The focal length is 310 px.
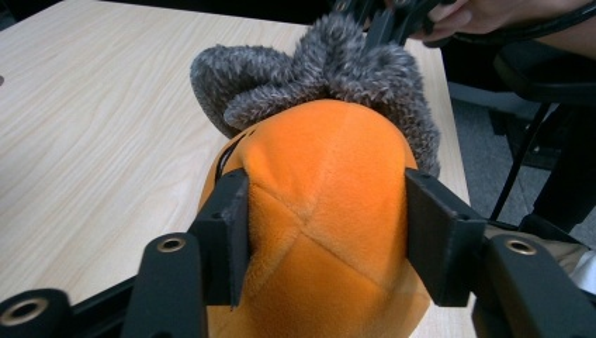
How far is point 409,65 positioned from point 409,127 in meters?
0.027

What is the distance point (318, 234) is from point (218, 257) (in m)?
0.027

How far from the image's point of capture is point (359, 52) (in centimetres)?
13.4

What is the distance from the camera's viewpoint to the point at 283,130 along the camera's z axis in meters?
0.095

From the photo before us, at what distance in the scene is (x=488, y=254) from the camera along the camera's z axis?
0.067 m

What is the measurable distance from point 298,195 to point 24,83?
0.414m

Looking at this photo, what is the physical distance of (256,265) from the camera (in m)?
0.084

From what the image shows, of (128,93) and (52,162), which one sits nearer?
(52,162)

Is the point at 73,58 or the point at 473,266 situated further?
the point at 73,58

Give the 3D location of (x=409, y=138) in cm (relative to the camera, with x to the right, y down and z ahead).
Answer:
(5.1, -1.4, 14.0)

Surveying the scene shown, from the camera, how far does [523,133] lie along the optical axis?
130.6 centimetres

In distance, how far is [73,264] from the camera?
0.205 m

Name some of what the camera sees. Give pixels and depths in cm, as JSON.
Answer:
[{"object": "grey cloth", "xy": [316, 78], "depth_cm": 13.3}, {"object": "orange plush ball", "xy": [331, 211], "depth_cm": 8.4}]

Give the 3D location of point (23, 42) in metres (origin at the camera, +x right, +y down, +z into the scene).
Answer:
(-0.363, -0.166, 0.401)

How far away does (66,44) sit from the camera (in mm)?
402

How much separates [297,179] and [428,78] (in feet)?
1.137

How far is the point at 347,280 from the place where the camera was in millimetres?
83

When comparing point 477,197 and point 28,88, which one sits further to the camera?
point 477,197
